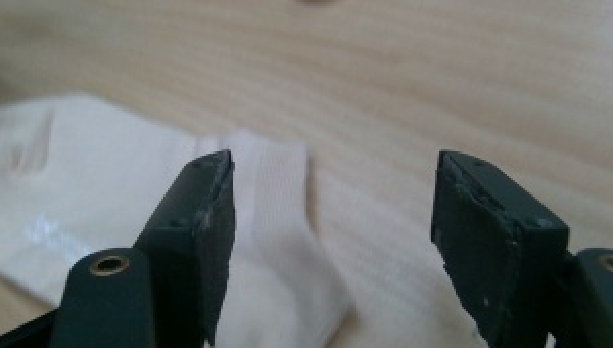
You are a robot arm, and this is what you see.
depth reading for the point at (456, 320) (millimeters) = 125
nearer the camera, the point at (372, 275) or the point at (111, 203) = point at (372, 275)
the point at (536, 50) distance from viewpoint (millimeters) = 165
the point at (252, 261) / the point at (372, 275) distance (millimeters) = 39
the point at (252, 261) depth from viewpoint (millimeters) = 147
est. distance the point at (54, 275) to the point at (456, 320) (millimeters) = 138
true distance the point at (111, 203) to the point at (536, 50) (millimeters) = 172
